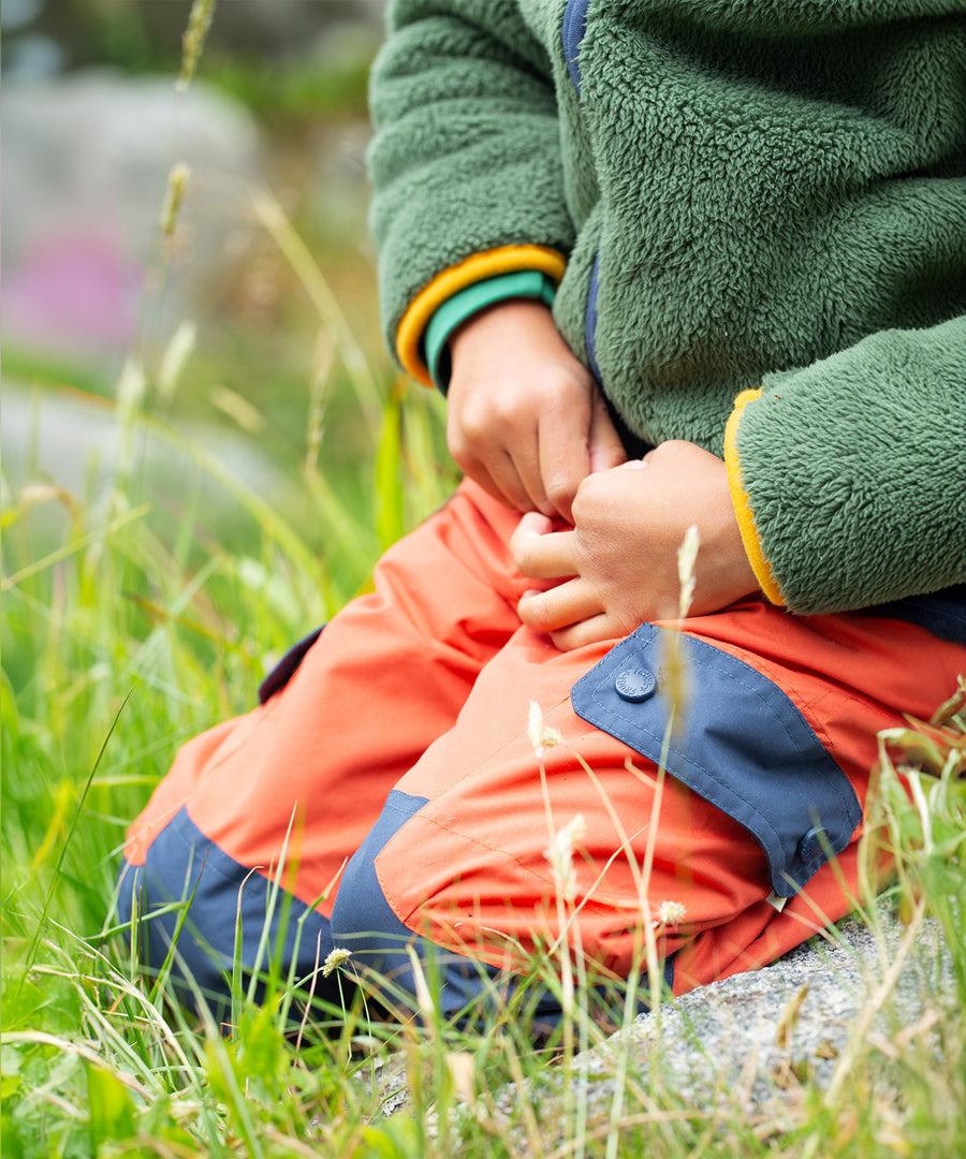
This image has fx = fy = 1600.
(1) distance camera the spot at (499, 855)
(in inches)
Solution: 22.0 in from the camera.
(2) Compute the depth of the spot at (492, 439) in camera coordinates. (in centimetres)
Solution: That's 64.6 cm.
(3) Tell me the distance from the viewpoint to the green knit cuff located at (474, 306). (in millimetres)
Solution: It's roughly 677 mm from the lens.
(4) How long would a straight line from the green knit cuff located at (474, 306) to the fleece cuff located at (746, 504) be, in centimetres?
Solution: I get 17.4 cm.
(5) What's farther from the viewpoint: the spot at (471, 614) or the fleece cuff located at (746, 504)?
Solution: The spot at (471, 614) is the farther one.
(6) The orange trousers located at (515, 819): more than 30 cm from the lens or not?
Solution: Yes.
